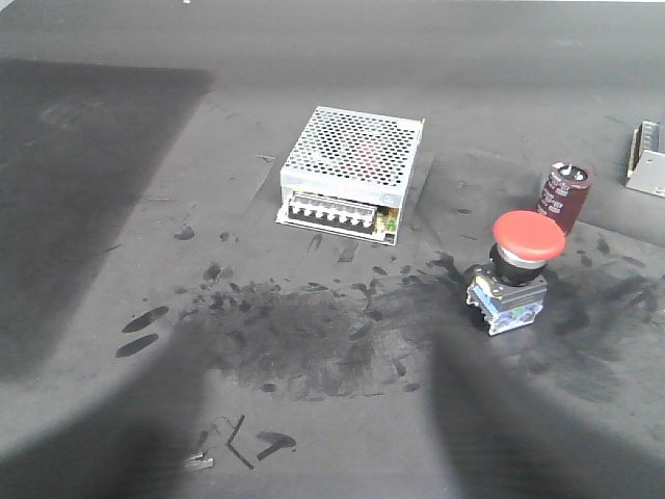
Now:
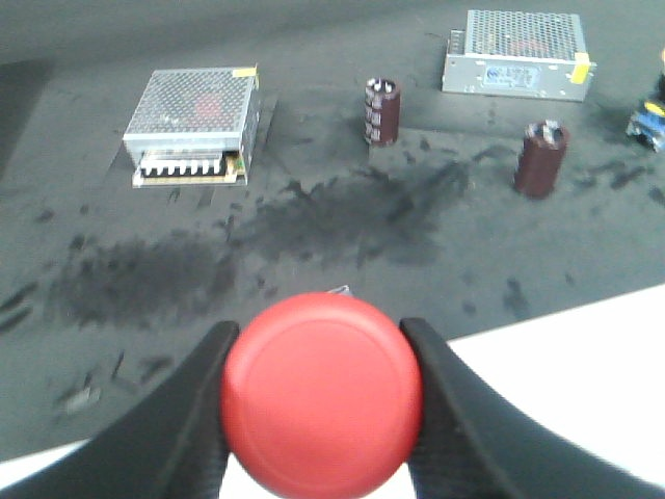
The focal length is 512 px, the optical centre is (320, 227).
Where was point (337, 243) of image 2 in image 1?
[493, 345]
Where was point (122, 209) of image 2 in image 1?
[260, 245]
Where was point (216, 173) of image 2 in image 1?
[365, 227]
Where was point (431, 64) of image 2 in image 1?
[612, 153]
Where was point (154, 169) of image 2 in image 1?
[302, 210]
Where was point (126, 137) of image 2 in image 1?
[282, 171]
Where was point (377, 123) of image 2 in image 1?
[555, 211]
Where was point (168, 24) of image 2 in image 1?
[328, 56]
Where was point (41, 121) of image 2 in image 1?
[194, 133]
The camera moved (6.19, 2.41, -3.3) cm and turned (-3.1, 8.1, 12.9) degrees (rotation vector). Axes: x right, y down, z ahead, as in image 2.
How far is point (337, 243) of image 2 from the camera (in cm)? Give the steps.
In image 1: (493, 345)
Lens distortion: small
Without the rotation = (493, 345) rotated by (3.1, -8.1, -12.9) degrees = (433, 281)
Shift in x = 433 - 337 = 96 px
Pixels from centre = 433 - 320 = 113 px
Depth = (focal length * move right - pixels from centre * move ahead) / shift = (512 * 6.19 - 113 * (-3.3)) / 96 = (3169.28 - (-372.9)) / 96 = 3542.18 / 96 = 36.9 cm
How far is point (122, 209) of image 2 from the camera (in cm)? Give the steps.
In image 1: (260, 245)
Lens distortion: small
Without the rotation = (260, 245) rotated by (3.1, -8.1, -12.9) degrees = (188, 239)
Shift in x = 188 - 122 = 66 px
Pixels from centre = 188 - 320 = -132 px
Depth = (focal length * move right - pixels from centre * move ahead) / shift = (512 * 6.19 - (-132) * (-3.3)) / 66 = (3169.28 - 435.6) / 66 = 2733.68 / 66 = 41.4 cm
